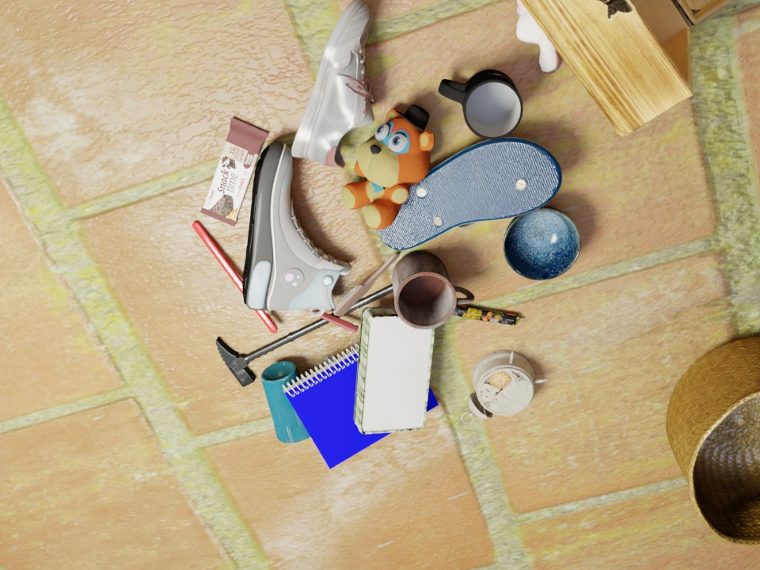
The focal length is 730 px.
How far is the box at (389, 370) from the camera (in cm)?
115.4
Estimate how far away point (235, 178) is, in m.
1.066
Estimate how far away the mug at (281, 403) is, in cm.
119.8
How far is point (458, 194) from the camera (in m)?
1.028
